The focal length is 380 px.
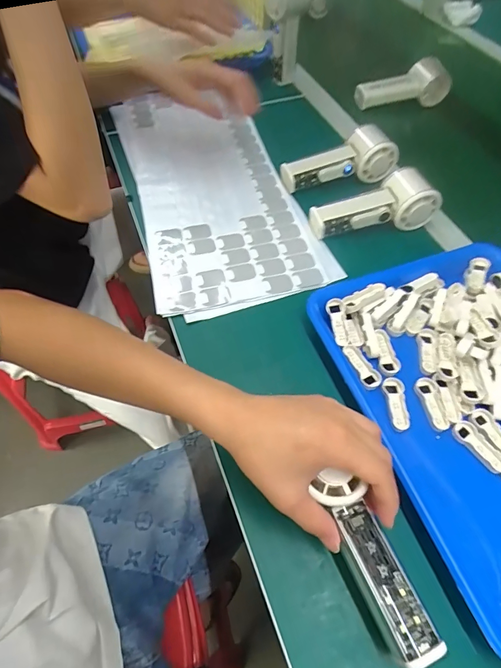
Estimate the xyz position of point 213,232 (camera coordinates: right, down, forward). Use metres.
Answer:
(-0.047, -0.128, 0.483)

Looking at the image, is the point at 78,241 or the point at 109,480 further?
the point at 78,241

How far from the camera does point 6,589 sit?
1.216 feet

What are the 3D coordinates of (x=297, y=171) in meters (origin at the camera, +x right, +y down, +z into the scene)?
(0.062, -0.214, 0.502)

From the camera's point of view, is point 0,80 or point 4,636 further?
point 0,80

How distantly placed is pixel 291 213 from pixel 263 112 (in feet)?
0.663

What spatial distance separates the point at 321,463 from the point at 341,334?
0.175 meters

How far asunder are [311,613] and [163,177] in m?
0.528

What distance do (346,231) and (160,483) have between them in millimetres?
406

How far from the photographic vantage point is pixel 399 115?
66.9 cm

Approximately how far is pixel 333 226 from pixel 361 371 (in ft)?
0.641

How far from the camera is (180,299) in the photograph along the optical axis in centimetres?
42.9

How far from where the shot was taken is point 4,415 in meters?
1.014

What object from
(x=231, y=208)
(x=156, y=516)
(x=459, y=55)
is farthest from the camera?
(x=459, y=55)

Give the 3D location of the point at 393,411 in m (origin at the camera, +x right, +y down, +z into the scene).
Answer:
(0.134, 0.072, 0.358)

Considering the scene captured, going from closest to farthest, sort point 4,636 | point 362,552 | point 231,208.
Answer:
1. point 362,552
2. point 4,636
3. point 231,208

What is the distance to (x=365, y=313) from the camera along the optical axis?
40.4cm

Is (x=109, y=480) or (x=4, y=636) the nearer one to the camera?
(x=4, y=636)

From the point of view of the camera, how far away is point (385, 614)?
24.9cm

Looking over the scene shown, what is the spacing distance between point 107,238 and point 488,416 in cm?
63.9

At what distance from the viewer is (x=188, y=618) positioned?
0.539m

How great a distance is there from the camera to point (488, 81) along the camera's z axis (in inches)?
35.37

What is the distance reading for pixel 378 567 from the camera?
10.30 inches
